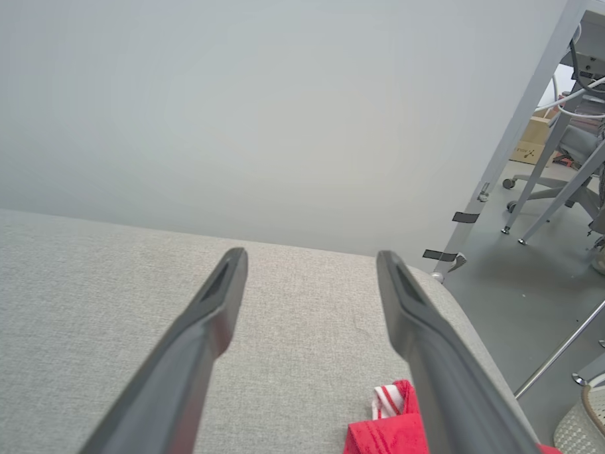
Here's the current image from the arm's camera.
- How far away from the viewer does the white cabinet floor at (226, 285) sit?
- not found
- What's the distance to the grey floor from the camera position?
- 1.218 m
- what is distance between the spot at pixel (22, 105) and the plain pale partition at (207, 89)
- 0.339 m
